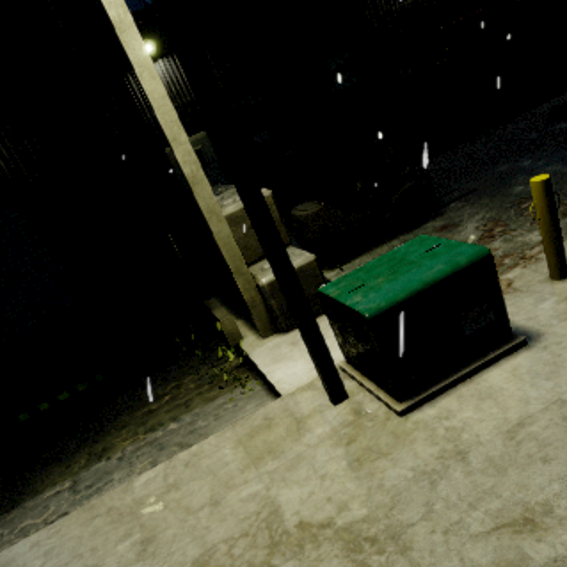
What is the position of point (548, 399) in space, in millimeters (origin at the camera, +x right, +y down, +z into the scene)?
(2247, 998, 4634)

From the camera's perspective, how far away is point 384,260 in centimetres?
610

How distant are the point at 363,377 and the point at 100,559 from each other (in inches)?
125

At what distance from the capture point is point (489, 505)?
3.81 m

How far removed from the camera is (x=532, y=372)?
5.07m

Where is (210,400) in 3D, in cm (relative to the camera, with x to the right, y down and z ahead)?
(-115, 191, 887)

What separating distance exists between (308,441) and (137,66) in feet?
17.8

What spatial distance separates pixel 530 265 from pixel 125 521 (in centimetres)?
562

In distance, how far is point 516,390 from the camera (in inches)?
194

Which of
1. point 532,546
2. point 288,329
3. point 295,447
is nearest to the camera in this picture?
point 532,546

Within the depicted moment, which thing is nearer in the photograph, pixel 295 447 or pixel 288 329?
pixel 295 447

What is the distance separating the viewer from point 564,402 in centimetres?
451

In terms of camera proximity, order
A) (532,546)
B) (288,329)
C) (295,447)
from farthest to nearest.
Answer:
(288,329), (295,447), (532,546)

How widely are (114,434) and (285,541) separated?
5733mm

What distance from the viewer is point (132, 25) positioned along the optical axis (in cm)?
789

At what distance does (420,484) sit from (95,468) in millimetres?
5714

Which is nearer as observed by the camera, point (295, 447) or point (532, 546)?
point (532, 546)

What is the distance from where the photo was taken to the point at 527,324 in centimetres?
588

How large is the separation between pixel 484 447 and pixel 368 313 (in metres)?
1.51

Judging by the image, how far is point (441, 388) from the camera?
17.4 feet

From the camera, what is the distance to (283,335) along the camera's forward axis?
29.5 ft

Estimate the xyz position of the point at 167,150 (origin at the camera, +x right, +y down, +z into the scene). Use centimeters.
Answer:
(-379, -421, 1995)

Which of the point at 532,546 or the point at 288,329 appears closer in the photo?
the point at 532,546
